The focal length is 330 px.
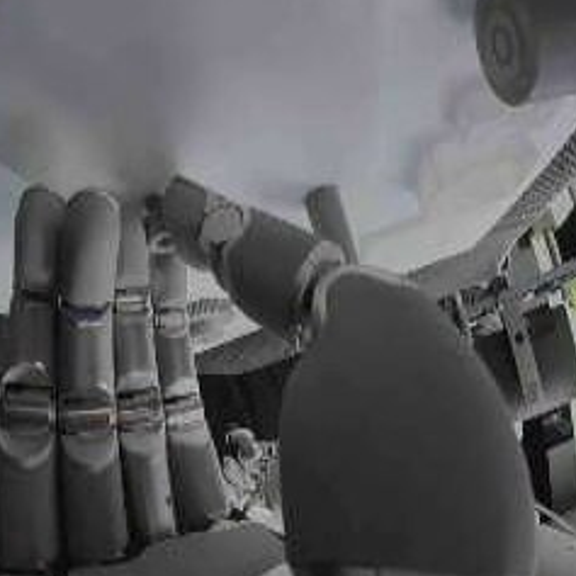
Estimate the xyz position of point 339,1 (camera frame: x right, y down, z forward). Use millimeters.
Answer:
(14, -57, 71)

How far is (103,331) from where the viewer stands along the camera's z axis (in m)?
0.077

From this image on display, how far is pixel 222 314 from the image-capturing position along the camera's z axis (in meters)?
0.261

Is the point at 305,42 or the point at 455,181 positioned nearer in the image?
the point at 305,42

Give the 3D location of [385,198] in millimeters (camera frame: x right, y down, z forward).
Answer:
(58, -43, 192)

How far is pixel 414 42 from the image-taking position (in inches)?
3.73

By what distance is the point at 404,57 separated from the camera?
99 millimetres

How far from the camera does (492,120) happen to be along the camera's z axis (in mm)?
129

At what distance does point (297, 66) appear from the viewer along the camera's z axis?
0.280ft

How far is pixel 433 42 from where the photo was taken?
97 millimetres

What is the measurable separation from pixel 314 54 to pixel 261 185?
0.174 ft

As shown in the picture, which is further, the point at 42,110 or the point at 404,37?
the point at 404,37

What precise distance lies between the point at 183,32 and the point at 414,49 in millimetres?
75

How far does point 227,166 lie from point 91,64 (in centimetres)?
5.7

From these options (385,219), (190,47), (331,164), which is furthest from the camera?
(385,219)

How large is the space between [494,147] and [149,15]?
15.9 centimetres

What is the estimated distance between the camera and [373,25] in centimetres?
8.0

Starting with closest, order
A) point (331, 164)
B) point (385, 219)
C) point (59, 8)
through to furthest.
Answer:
point (59, 8)
point (331, 164)
point (385, 219)

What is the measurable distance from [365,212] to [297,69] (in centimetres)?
12.4

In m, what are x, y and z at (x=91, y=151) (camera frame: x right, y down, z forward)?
(-0.055, -0.033, 0.081)

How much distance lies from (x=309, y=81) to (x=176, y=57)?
0.040 m

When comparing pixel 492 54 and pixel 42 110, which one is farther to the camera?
pixel 492 54

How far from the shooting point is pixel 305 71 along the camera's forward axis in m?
0.088
